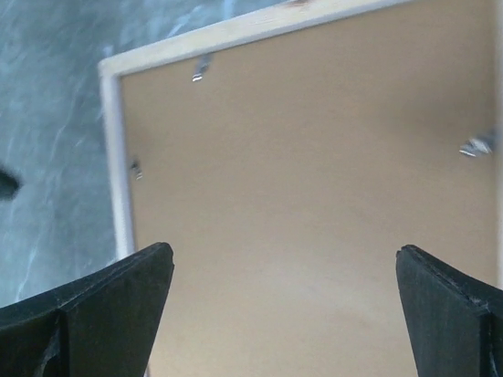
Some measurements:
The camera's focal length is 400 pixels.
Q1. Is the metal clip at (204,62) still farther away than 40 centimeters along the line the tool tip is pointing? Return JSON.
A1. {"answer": false}

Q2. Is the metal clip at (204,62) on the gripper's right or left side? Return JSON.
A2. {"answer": "left"}

